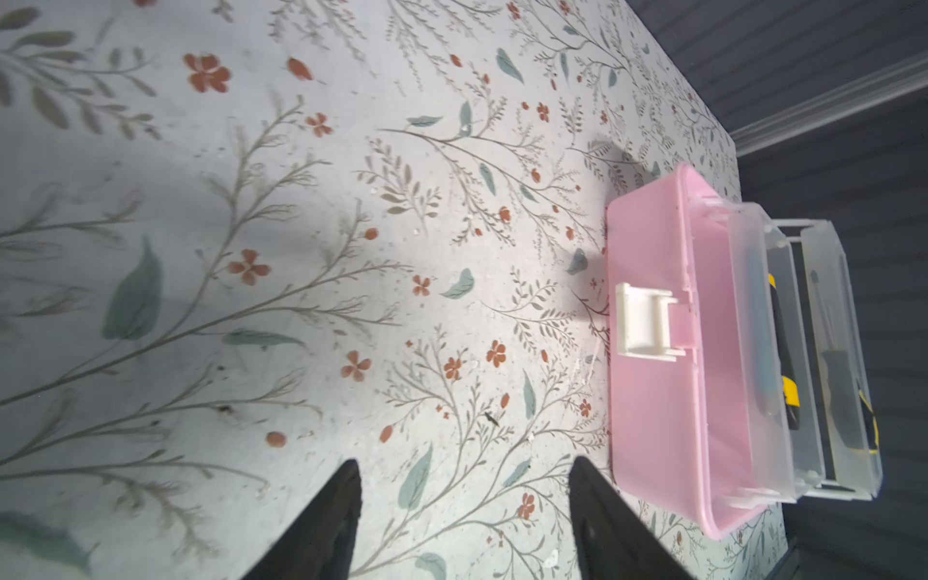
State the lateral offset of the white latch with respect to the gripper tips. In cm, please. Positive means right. 13.4
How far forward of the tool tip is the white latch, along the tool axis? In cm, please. 14.3
